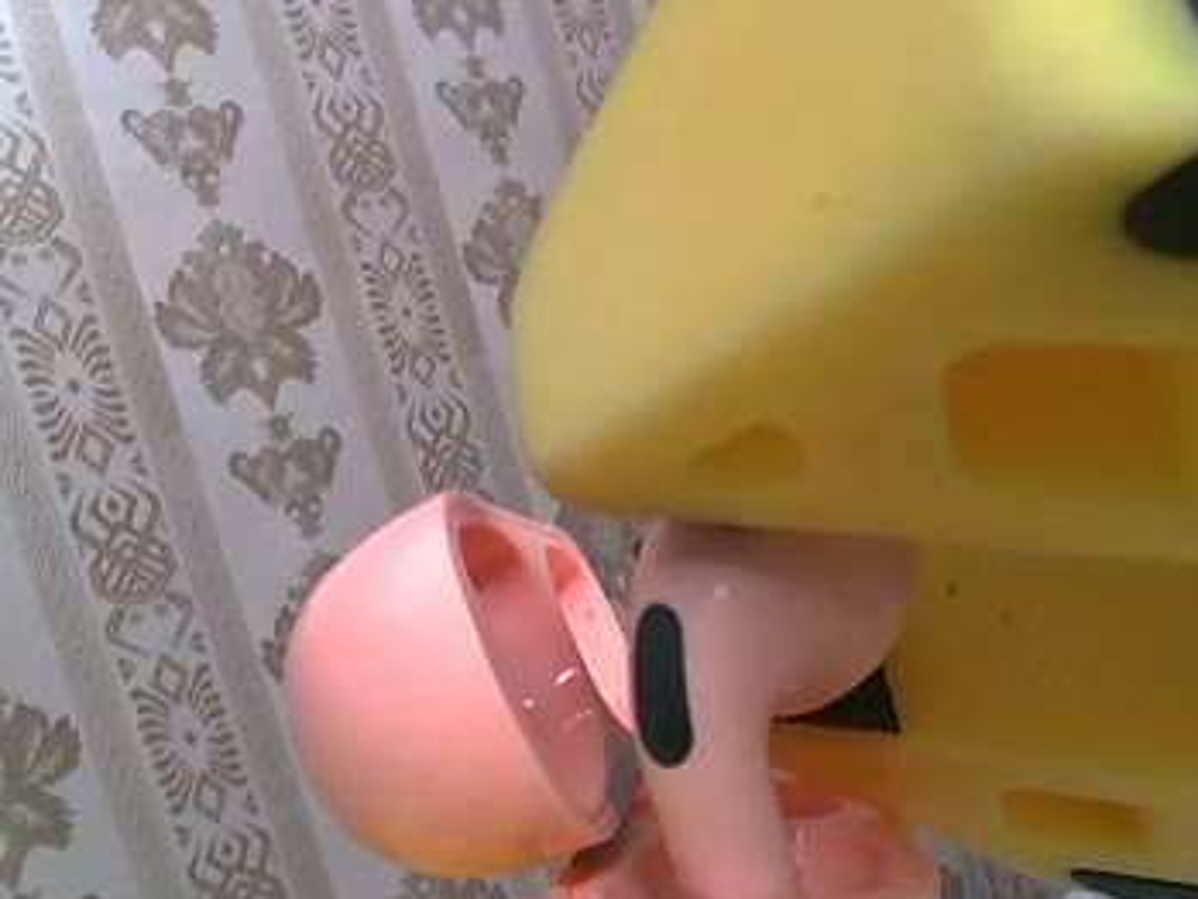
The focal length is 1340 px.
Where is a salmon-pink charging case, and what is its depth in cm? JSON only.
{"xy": [458, 657], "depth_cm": 6.9}
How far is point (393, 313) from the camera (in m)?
0.572
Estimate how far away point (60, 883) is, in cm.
46.5
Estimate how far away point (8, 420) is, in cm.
46.7
